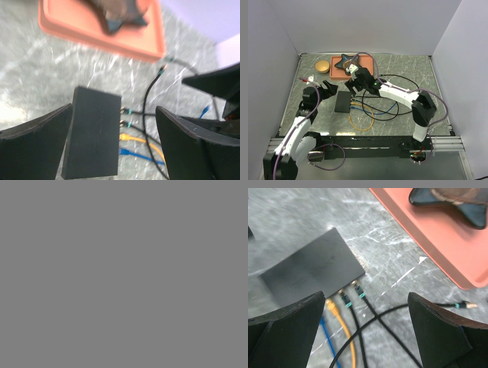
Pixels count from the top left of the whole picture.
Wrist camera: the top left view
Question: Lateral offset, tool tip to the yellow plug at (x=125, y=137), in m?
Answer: right: 0.02 m

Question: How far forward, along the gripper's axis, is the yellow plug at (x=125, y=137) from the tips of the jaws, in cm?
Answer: 4 cm

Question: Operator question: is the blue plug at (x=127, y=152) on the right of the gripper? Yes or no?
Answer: yes

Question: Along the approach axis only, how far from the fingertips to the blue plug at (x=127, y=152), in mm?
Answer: 17 mm

